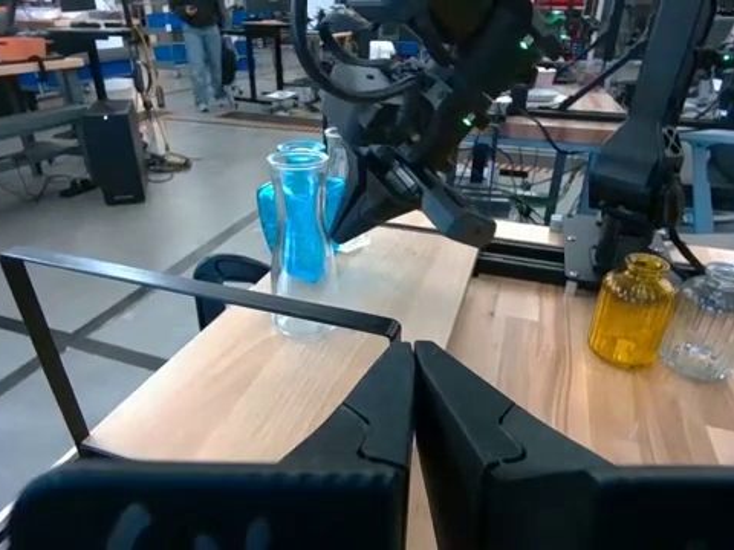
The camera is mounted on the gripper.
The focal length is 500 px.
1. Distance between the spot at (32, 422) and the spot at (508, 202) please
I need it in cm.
About 216 centimeters.
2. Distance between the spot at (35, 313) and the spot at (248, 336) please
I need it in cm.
About 17 centimeters.
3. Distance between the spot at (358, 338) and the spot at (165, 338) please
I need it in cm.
About 172 centimeters.
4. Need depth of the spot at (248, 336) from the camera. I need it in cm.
About 41 centimeters.
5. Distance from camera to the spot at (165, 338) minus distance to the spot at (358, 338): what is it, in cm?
About 152 centimeters.
